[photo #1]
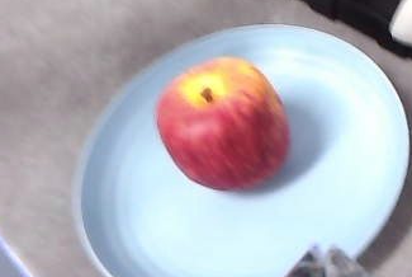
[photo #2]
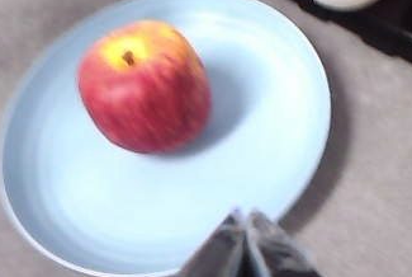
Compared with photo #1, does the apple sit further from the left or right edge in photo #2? right
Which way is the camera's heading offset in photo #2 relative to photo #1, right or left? right
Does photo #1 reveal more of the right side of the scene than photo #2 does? no
